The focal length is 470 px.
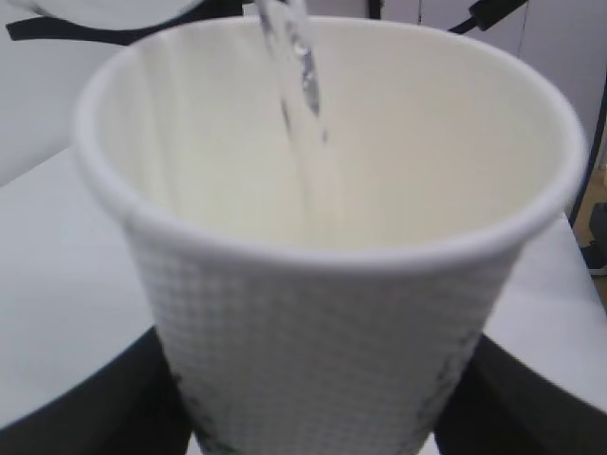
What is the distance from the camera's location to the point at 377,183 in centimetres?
12.3

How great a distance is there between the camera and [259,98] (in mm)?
114

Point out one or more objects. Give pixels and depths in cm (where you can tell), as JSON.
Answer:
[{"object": "cup", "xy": [331, 314], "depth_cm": 5.7}, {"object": "water", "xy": [301, 80]}]

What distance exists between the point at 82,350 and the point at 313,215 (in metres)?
0.248

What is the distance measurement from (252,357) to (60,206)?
1.561ft

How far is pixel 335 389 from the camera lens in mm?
69

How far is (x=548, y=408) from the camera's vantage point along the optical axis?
72 mm

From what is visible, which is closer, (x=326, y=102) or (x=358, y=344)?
(x=358, y=344)

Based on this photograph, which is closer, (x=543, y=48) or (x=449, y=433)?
(x=449, y=433)

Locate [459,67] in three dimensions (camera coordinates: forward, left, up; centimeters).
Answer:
(9.7, -3.2, 3.0)

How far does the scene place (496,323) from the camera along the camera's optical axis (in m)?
0.320

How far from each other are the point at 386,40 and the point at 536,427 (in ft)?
0.267

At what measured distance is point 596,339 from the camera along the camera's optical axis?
0.993ft

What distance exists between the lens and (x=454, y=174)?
0.105 meters

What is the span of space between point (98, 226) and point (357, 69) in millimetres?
390

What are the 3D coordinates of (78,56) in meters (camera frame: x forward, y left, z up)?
(0.607, 0.290, 0.201)

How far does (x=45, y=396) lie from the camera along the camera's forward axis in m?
0.281

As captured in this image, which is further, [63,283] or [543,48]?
[543,48]
